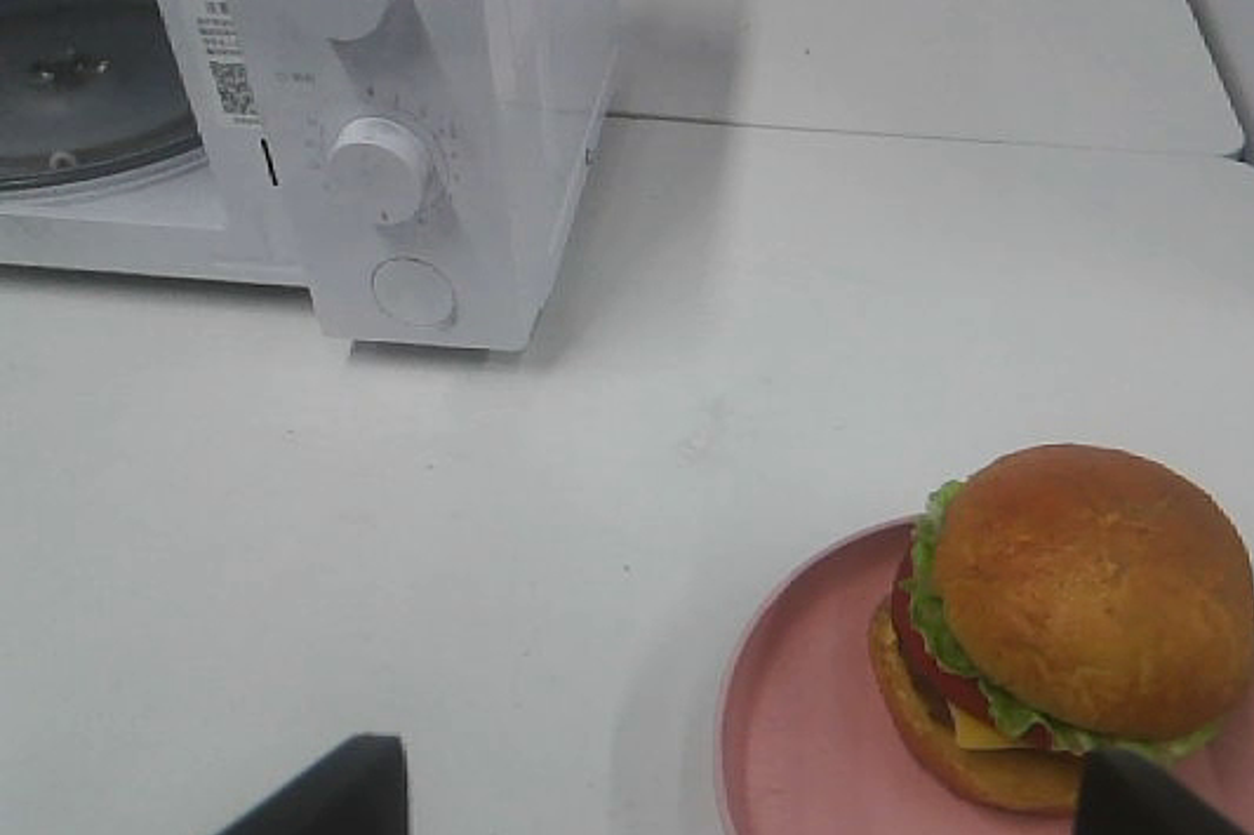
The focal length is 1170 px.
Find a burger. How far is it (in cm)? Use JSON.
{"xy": [1071, 615], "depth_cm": 33.7}
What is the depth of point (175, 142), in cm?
55.2
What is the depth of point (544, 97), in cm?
51.3
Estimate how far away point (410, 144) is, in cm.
44.8
